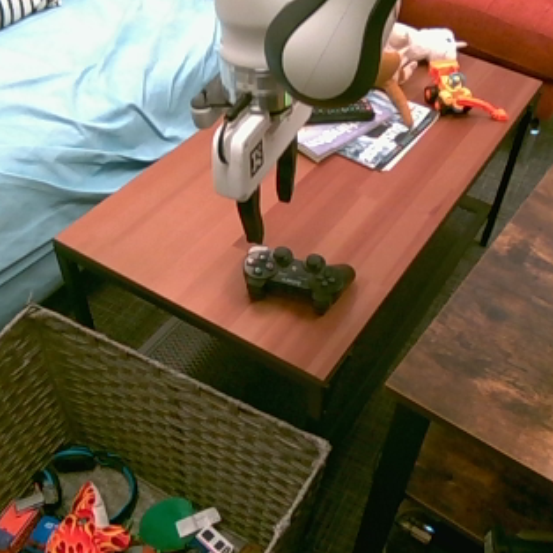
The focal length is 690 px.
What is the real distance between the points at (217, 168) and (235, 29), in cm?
13.5
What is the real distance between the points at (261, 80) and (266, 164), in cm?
9.8
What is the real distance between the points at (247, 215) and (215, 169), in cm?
9.9
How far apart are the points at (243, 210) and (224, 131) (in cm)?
13.4
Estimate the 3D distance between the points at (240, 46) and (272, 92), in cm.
5.4
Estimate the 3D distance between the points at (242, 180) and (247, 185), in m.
0.014
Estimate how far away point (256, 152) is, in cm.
72.4
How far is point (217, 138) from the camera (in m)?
0.690
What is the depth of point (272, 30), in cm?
57.5
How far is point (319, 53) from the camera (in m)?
0.560
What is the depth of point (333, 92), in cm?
58.1
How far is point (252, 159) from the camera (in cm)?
71.4
